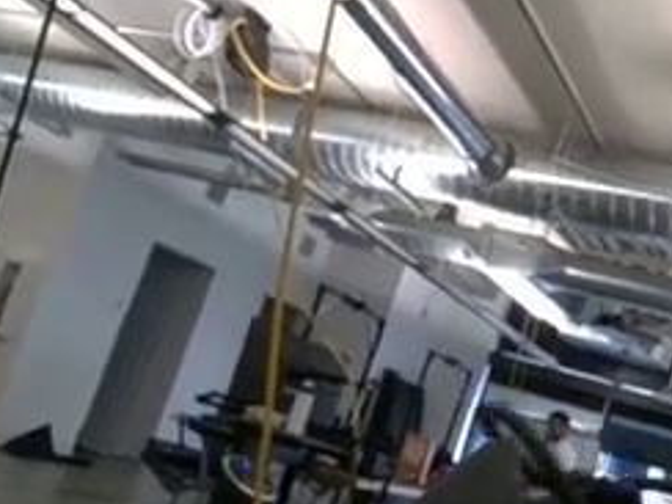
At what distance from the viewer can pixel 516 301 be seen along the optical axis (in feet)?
17.73

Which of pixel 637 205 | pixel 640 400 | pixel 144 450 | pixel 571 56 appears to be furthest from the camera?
pixel 144 450

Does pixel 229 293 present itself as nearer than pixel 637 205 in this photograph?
No

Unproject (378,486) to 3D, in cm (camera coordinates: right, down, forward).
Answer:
(24.9, 134.9, 511.6)

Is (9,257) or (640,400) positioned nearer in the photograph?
(640,400)

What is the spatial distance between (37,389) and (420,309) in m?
2.42

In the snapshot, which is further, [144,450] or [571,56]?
[144,450]

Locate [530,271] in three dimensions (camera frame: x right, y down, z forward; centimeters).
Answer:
(119.4, 11.2, 539.7)

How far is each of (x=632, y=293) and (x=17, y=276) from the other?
379.2cm

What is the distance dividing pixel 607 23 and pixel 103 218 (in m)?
3.67

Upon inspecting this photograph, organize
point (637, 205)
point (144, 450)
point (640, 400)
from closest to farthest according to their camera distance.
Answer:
point (637, 205)
point (640, 400)
point (144, 450)

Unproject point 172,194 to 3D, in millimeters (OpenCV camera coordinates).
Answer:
(-1002, -354, 6091)

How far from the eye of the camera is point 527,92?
4254mm

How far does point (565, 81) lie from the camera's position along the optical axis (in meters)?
4.05

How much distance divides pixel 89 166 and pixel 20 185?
1.429 feet

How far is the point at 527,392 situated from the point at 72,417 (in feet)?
9.26

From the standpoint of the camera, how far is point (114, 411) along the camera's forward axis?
19.261 ft

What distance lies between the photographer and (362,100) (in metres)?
5.05

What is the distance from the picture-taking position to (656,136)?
4.14 meters

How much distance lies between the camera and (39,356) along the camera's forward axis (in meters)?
5.96

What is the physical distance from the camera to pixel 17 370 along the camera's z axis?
5.95 metres

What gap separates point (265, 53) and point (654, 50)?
203.6 cm

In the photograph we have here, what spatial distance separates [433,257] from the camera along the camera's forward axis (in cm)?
553.2
